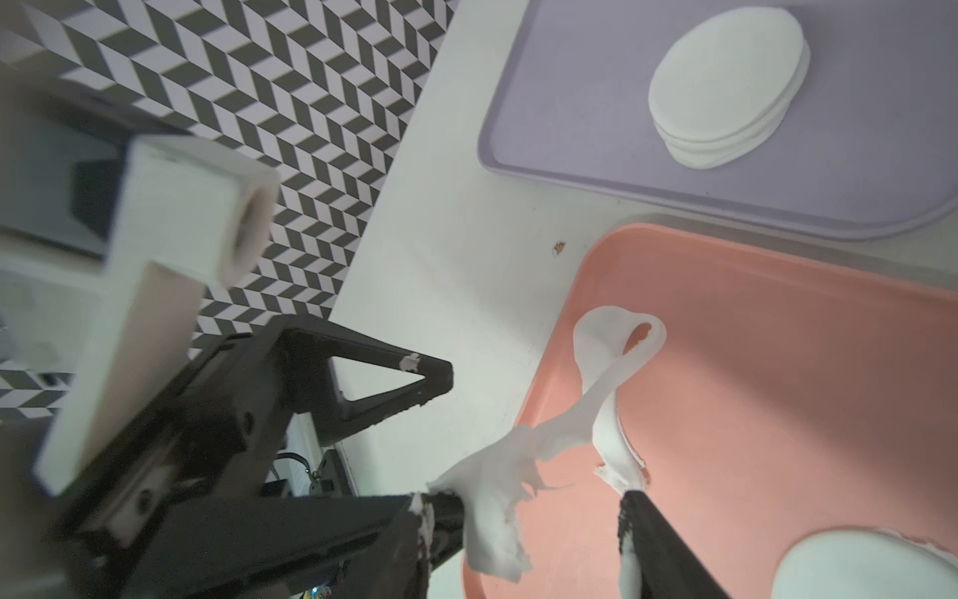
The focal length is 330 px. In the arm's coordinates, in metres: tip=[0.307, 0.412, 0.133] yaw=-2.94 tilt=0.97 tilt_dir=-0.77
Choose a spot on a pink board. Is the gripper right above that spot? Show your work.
Pink board: pixel (790, 408)
Spot straight below the gripper: (640, 464)
Offset right in the picture ≈ 0.065 m
Offset up in the picture ≈ 0.027 m
Picture right, in the arm's axes = (cos(yaw), sin(yaw)) = (cos(-2.94), sin(-2.94)) = (-0.980, -0.200)
Picture up, in the arm's axes = (-sin(yaw), cos(yaw)) = (0.200, -0.980)
Move = offset right * picture right + offset up * picture up = 0.065 * (-0.980, -0.200) + 0.027 * (0.200, -0.980) = (-0.058, -0.039) m
Target = tip + move = (0.307, 0.412) + (-0.058, -0.039) = (0.249, 0.373) m
Distance to move = sqrt((-0.058)^2 + (-0.039)^2) = 0.070 m
Lined up (within 0.02 m)? 0.070 >= 0.02, so no
